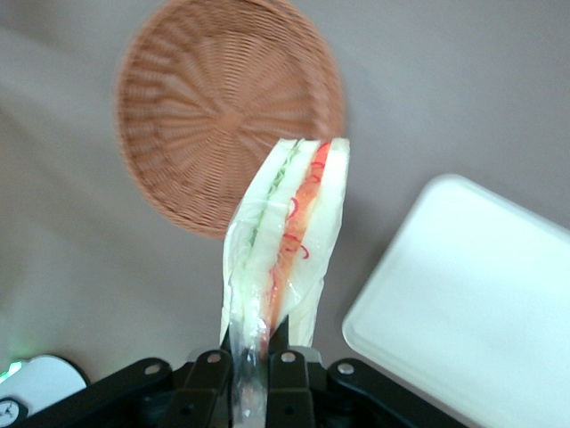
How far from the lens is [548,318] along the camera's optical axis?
420 millimetres

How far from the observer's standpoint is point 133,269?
544 millimetres

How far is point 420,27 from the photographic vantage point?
15.49 inches

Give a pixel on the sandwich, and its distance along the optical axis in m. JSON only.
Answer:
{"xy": [287, 234], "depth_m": 0.152}

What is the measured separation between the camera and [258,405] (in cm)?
12.3

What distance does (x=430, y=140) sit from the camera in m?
0.41

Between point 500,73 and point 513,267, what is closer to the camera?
point 500,73

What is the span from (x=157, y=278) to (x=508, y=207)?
0.49 m

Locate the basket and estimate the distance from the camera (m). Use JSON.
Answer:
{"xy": [214, 107], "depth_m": 0.454}

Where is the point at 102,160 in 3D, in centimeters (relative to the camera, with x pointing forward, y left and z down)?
(51.8, 27.8, -8.8)

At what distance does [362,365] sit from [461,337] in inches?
16.02

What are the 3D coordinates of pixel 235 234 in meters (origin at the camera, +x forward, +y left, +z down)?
(0.153, 0.023, 0.007)

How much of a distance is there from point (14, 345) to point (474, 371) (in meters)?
0.77

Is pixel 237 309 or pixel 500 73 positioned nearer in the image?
pixel 237 309

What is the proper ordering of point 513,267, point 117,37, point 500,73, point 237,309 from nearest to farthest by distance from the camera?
point 237,309
point 500,73
point 513,267
point 117,37

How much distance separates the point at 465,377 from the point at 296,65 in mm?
457

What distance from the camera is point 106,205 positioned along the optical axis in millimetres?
532

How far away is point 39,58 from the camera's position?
50.8 cm

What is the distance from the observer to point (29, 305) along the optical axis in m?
0.61
